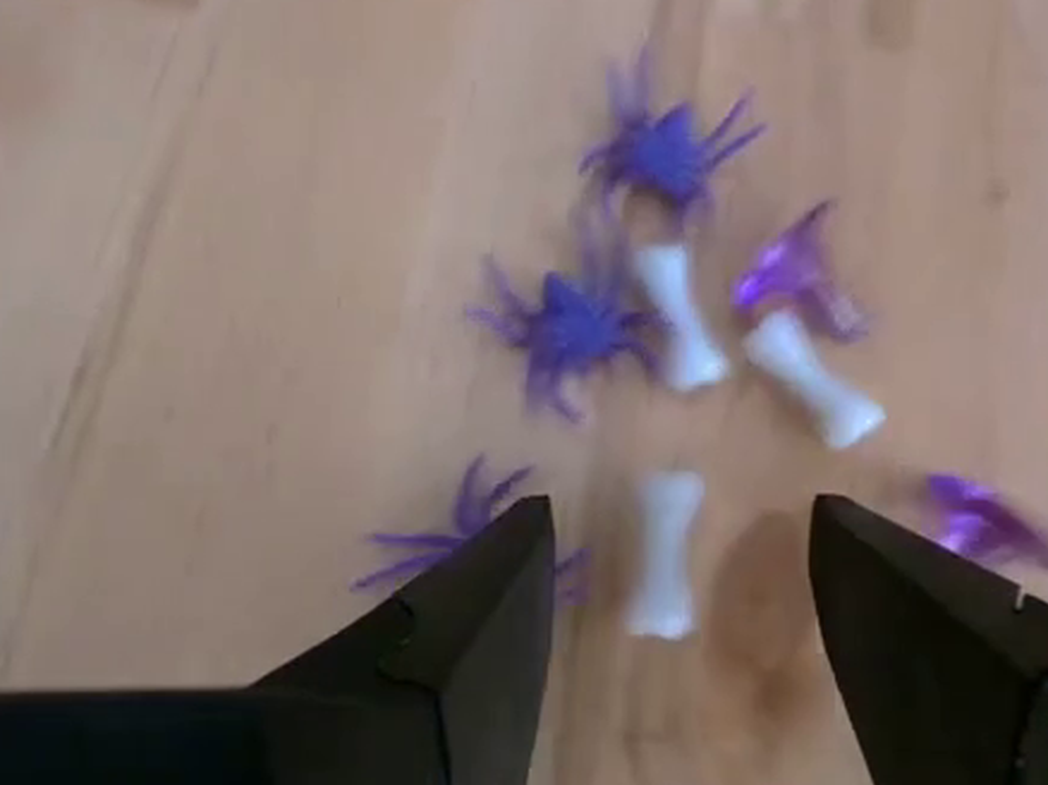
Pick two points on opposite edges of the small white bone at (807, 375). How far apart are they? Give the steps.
True size ≈ 2.5 cm
Edge pixels: (761, 324), (862, 436)
Size in the image = √((862 − 761)² + (436 − 324)²) = 151 px
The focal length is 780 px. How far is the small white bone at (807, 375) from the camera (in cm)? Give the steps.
Distance from the camera = focal length × true size ÷ size in the image = 780 × 2.5 ÷ 151 = 12.9 cm
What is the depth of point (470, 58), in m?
0.14
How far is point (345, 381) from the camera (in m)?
0.12
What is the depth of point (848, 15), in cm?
14.9
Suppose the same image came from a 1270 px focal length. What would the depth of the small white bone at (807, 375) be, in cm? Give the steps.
Distance from the camera = focal length × true size ÷ size in the image = 1270 × 2.5 ÷ 151 = 21.0 cm
